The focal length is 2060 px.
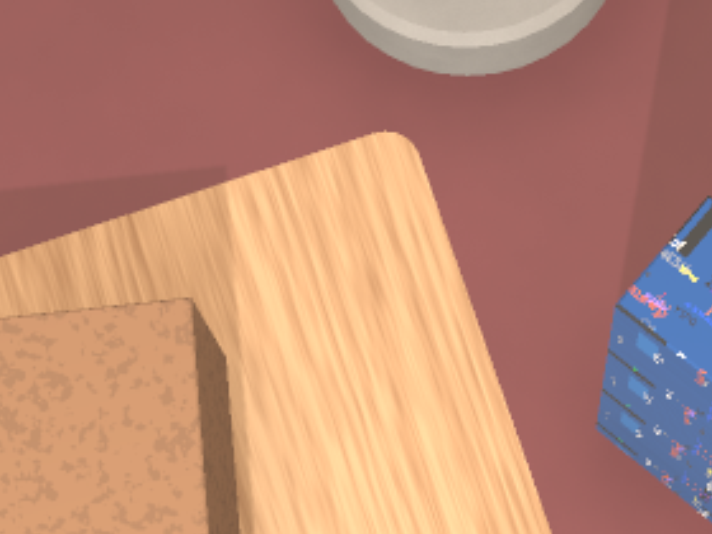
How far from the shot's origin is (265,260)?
29.85 inches

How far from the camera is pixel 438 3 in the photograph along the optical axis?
29.28 inches

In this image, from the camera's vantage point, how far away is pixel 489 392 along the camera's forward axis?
73.7cm

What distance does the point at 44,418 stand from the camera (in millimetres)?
663
